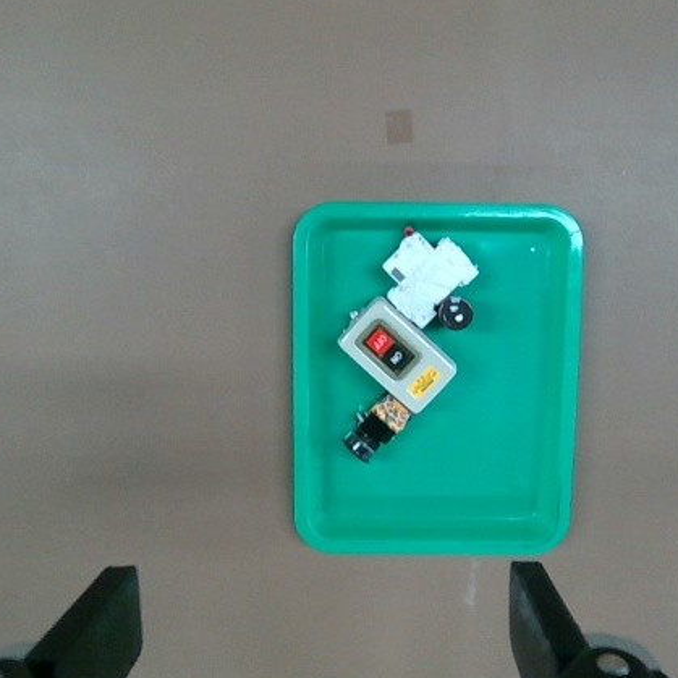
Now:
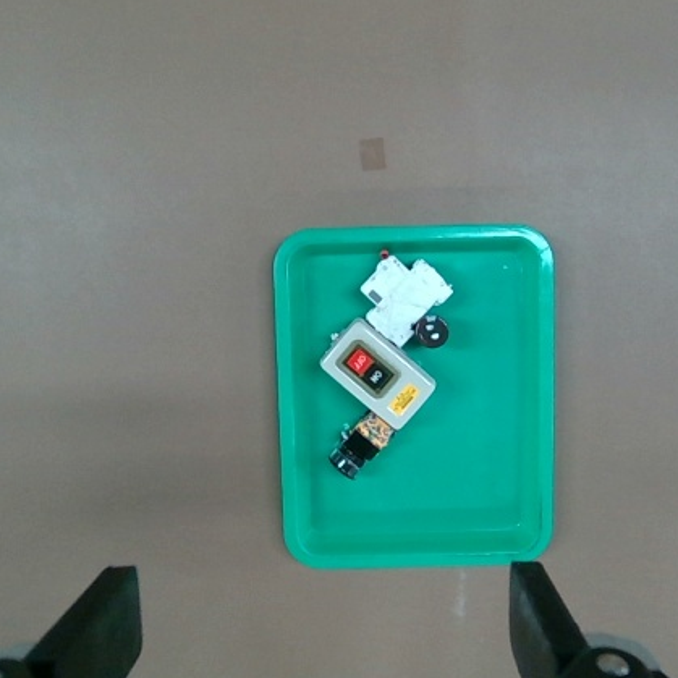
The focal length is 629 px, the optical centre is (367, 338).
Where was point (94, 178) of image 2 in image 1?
[108, 141]
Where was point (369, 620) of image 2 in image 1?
[377, 606]
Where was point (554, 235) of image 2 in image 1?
[584, 217]
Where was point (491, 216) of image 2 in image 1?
[520, 195]
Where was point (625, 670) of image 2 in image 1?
on the gripper
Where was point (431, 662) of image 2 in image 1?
[438, 651]
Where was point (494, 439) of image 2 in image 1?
[513, 426]
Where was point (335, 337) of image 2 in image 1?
[355, 315]
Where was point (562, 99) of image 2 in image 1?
[599, 76]
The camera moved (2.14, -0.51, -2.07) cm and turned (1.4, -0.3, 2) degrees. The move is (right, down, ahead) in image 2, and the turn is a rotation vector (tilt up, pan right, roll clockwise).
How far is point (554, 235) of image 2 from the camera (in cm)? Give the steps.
In image 1: (584, 217)
Lens distortion: small
Without the rotation = (584, 217) rotated by (-1.4, 0.3, -2) degrees = (583, 225)
Shift in x = 583 − 554 = 29 px
Pixels from centre = 583 − 367 = 216 px
Depth = (focal length × move right − pixels from centre × move ahead) ÷ shift = (629 × 2.14 − 216 × (-2.07)) ÷ 29 = (1346.06 − (-447.12)) ÷ 29 = 1793.18 ÷ 29 = 61.8 cm
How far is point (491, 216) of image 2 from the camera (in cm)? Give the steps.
In image 1: (520, 195)
Lens distortion: small
Without the rotation = (520, 195) rotated by (-1.4, 0.3, -2) degrees = (518, 206)
Shift in x = 518 − 491 = 27 px
Pixels from centre = 518 − 367 = 151 px
Depth = (focal length × move right − pixels from centre × move ahead) ÷ shift = (629 × 2.14 − 151 × (-2.07)) ÷ 27 = (1346.06 − (-312.57)) ÷ 27 = 1658.63 ÷ 27 = 61.4 cm
